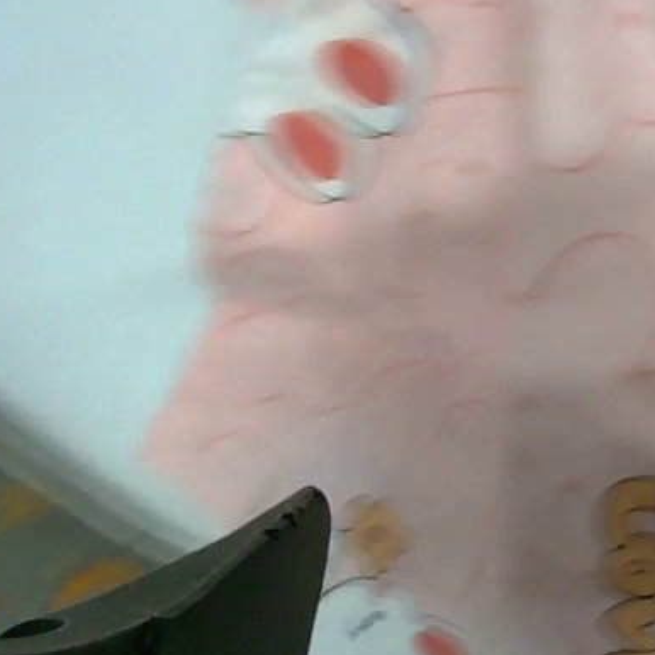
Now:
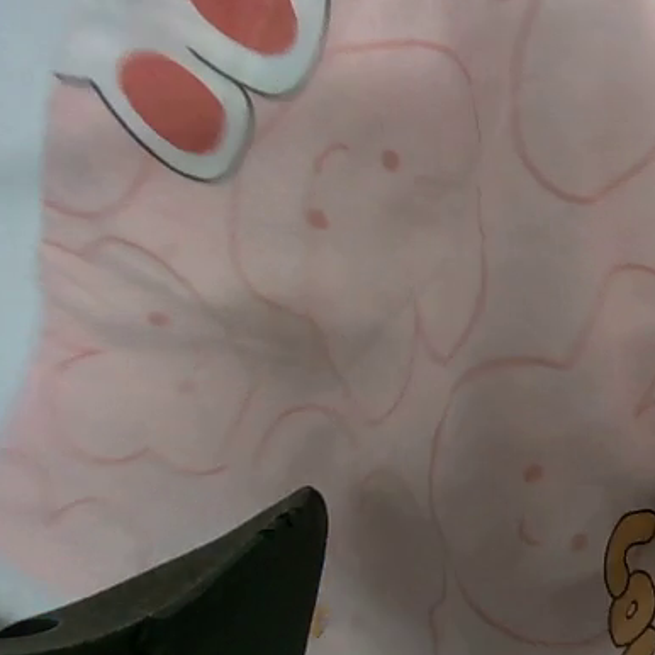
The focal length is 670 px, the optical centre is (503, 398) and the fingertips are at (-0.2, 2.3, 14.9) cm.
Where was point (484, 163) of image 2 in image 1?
[536, 178]
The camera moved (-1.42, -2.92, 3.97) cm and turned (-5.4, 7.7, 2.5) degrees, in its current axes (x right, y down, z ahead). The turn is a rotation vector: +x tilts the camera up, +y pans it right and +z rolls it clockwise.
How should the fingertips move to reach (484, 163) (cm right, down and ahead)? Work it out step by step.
Same point in image 1: (536, 178)
Lens distortion: small
With the camera's turn undone = (536, 178) rotated by (5.4, -7.7, -2.5) degrees = (434, 105)
Parallax in y = 105 − 163 = -58 px
Pixels from centre = 105 − 398 = -293 px
Depth = (focal length × move down − pixels from centre × move ahead) / parallax = (670 × (-2.92) − (-293) × 3.97) / (-58) = (-1956.4 − (-1163.21)) / (-58) = -793.19 / (-58) = 13.7 cm
Right of the camera = (x − centre x) × depth / focal length = (484 − 503) × 13.7 / 670 = -0.4 cm
Down from the camera = (y − centre y) × depth / focal length = (163 − 398) × 13.7 / 670 = -4.8 cm
Offset = (right, down, depth) − fingertips = (-0.4, -4.8, 13.7) − (-0.2, 2.3, 14.9) = (-0.2, -7.1, -1.2) cm
Between the fingers? no
